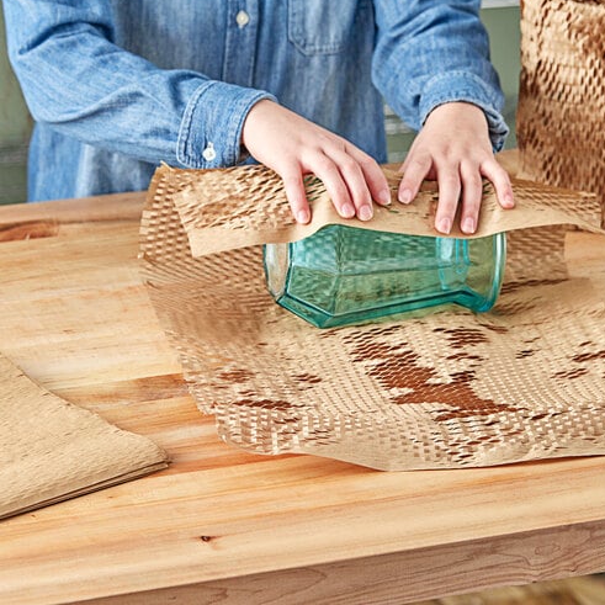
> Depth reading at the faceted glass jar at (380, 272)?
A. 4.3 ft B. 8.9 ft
A.
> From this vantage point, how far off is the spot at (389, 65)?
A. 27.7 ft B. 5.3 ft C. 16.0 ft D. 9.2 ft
B.
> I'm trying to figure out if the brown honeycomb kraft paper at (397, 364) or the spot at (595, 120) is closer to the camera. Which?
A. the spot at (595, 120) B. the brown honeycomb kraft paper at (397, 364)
B.
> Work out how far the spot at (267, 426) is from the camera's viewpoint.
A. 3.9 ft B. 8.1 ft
A.
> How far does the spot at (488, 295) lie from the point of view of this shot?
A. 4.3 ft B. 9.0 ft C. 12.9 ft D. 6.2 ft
A.
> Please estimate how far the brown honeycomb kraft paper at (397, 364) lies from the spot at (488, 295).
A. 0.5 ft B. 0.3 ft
B.
